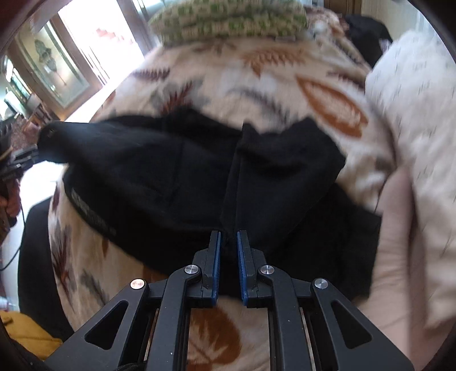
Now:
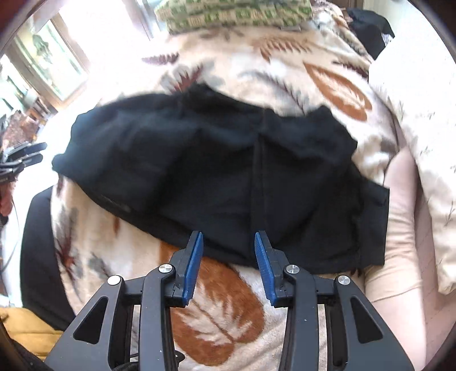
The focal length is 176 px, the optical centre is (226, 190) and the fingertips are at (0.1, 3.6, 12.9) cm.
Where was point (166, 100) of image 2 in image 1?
[151, 121]
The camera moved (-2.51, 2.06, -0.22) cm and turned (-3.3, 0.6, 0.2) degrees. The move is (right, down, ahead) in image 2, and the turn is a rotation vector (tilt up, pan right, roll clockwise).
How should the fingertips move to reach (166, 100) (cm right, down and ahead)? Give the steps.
Match in image 1: (151, 121)
Lens distortion: large, but it mostly cancels out here
With the camera's turn undone = (151, 121) rotated by (3.3, -0.6, -0.2) degrees = (147, 109)
Parallax in x = 147 - 166 = -19 px
Pixels from centre = 147 - 226 = -79 px
Depth = (focal length * move right - pixels from centre * move ahead) / parallax = (176 * (-2.51) - (-79) * (-0.22)) / (-19) = (-441.76 - 17.38) / (-19) = -459.14 / (-19) = 24.2 cm
Right of the camera: about -9.6 cm
Down from the camera: about -14.4 cm
From the fingertips = (right, down, depth) - fingertips = (-9.6, -14.4, 24.2) - (0.1, 3.6, 12.9) = (-9.7, -18.0, 11.3) cm
Between the fingers? no
